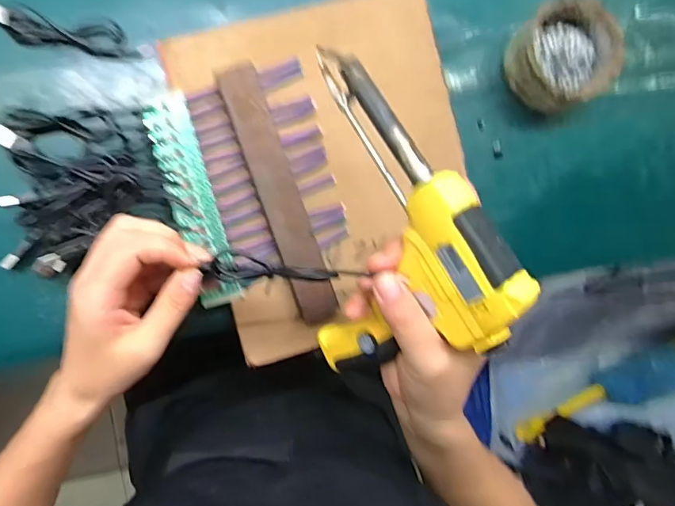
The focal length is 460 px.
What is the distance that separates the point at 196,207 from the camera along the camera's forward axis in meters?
0.342

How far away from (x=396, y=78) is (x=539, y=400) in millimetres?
657

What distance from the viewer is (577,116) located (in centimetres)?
44.0

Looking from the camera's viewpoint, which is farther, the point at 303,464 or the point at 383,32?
the point at 383,32

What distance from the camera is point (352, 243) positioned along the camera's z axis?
0.372 meters

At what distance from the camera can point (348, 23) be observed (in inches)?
14.31

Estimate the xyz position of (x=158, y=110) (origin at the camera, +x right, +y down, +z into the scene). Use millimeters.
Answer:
(-138, -109, 339)

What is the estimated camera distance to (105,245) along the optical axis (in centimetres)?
24.7

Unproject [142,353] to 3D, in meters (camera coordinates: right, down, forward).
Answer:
(-0.114, 0.058, 0.250)

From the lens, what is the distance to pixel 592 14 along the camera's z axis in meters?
0.417

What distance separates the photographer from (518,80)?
41.9cm

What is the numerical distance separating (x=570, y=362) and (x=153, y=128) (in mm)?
790

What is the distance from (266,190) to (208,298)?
94mm

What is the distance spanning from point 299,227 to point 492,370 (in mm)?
615

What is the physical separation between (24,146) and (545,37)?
0.435 m

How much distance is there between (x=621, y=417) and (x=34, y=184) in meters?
0.969

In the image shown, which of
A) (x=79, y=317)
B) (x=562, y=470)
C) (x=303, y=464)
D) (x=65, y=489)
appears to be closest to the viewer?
(x=79, y=317)

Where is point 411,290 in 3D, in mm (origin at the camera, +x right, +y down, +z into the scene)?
(41, 22, 267)

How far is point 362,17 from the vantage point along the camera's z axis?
0.366 m

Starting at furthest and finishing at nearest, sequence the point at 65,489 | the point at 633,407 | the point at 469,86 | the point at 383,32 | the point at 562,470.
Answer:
the point at 633,407 > the point at 562,470 > the point at 65,489 > the point at 469,86 > the point at 383,32

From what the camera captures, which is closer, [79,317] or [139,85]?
[79,317]

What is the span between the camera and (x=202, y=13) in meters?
0.363

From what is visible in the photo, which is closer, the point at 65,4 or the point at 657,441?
the point at 65,4
